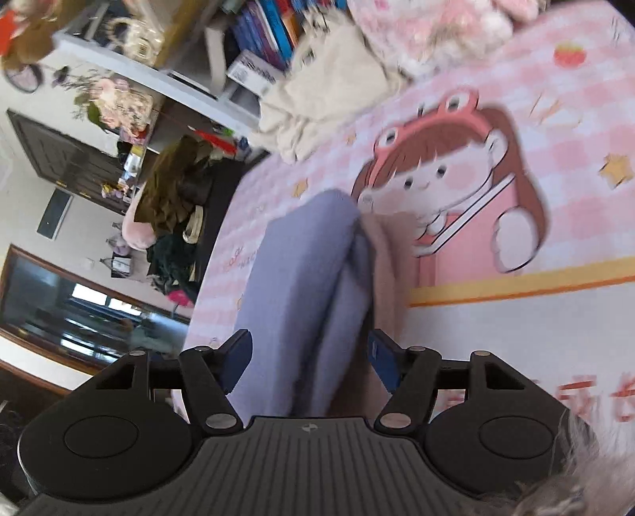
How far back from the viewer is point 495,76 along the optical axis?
0.682 feet

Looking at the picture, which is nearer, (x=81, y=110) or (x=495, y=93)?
(x=495, y=93)

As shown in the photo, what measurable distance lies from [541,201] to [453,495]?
0.645ft

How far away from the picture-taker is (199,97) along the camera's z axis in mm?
498

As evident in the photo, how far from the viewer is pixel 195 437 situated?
51 mm

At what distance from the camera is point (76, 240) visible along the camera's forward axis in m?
2.107

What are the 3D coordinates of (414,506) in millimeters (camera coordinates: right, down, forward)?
(17, 38, 33)

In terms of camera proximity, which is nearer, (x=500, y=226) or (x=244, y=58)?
(x=500, y=226)

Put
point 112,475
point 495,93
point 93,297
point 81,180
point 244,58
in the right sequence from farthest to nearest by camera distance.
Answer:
point 93,297, point 81,180, point 244,58, point 495,93, point 112,475

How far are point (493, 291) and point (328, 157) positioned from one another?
0.316m

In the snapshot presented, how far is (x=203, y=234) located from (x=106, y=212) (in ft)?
7.521

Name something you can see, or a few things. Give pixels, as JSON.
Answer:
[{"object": "purple cloth", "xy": [301, 278]}, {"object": "pink checked sheet", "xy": [574, 131]}, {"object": "pink checked bed", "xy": [555, 131]}, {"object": "brown cloth", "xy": [391, 262]}]

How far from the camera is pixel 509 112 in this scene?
0.617ft

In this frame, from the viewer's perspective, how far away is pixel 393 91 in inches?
12.86

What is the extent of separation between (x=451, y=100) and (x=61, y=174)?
9.470ft

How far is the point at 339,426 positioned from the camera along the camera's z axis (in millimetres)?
55

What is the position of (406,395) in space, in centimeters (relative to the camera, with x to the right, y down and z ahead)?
(2.5, 3.3, 6.6)

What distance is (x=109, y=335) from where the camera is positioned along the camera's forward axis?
2.765 metres
